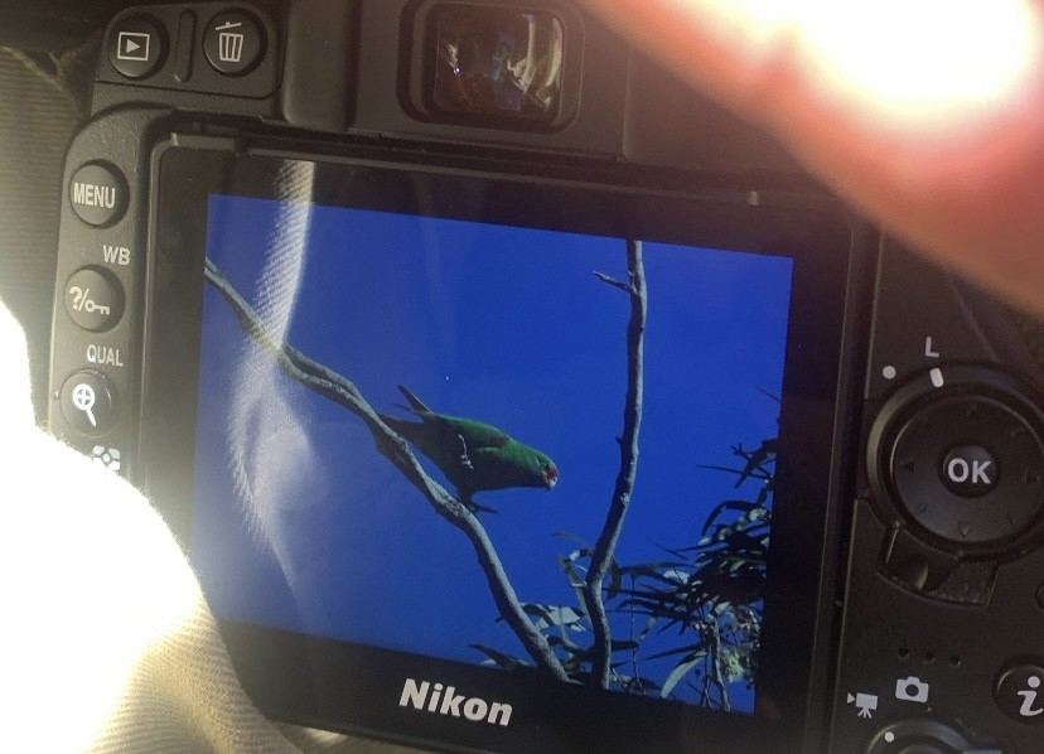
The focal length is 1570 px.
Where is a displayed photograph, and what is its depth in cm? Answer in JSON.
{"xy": [493, 443], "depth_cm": 16.6}
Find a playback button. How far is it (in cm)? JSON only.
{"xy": [136, 47], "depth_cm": 17.2}
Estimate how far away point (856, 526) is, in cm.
16.2
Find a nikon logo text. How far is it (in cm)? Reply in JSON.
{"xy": [452, 702], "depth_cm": 17.1}
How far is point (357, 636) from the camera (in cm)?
17.2
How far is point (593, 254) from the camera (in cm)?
16.1
